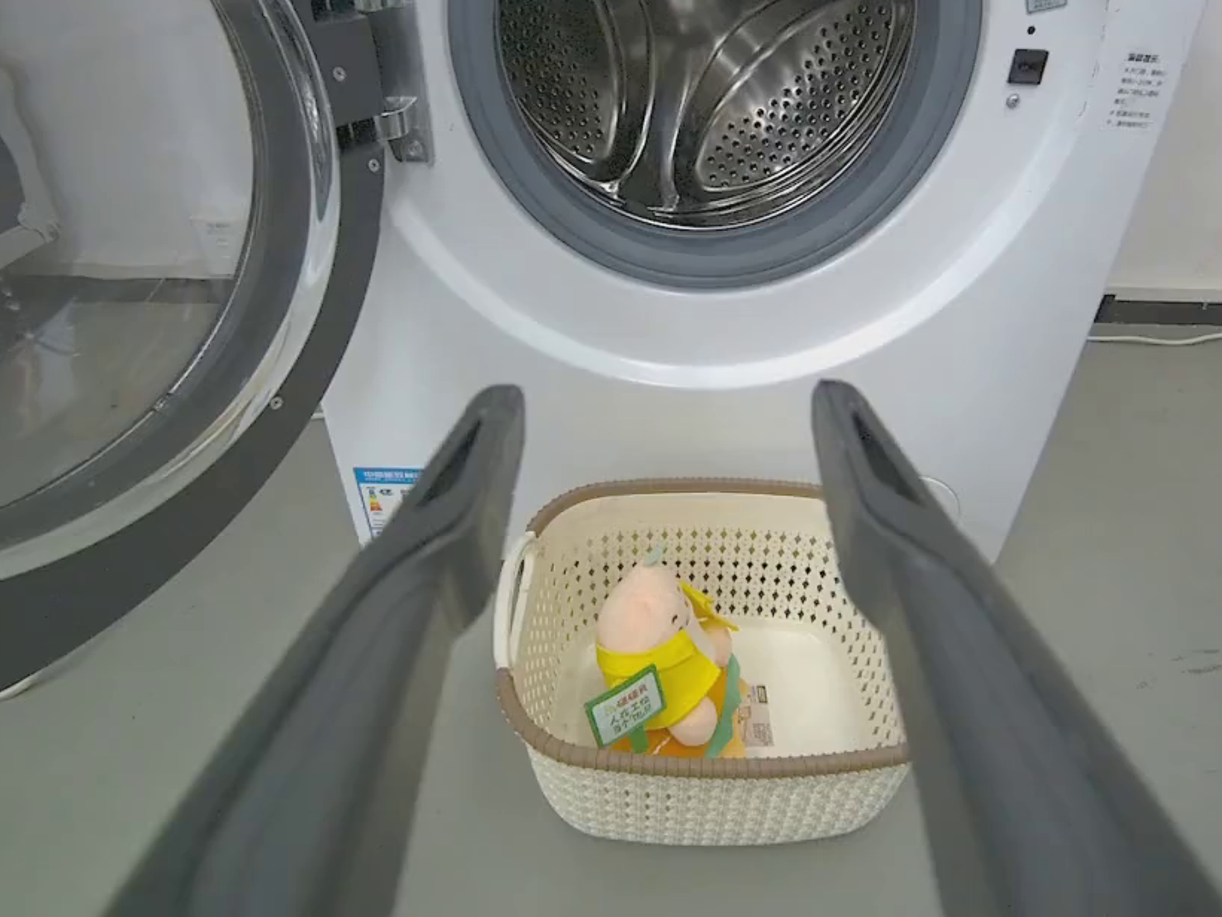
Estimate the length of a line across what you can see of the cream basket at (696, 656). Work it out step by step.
True span ≈ 26.2 cm
Opposite edges: (683, 480), (711, 844)
Span in pixels = √((711 - 683)² + (844 - 480)²) = 365 px
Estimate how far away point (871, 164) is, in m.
0.520
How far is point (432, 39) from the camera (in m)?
0.459
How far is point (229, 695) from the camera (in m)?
0.588
